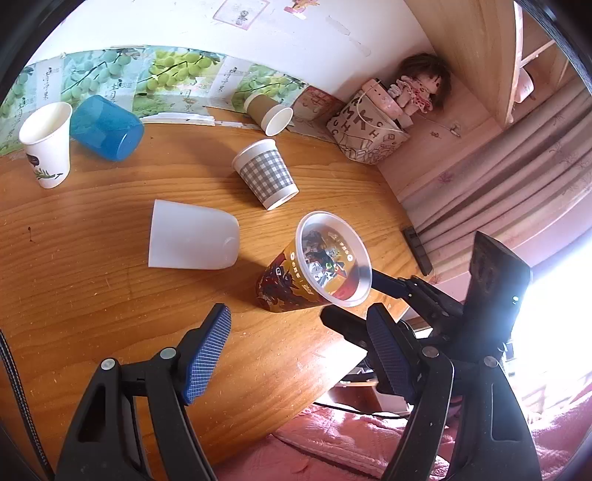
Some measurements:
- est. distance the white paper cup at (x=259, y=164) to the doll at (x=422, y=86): 54.7 cm
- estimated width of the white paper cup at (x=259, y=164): 5.9 cm
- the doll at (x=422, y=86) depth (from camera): 44.1 cm
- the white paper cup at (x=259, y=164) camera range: 28.3 cm
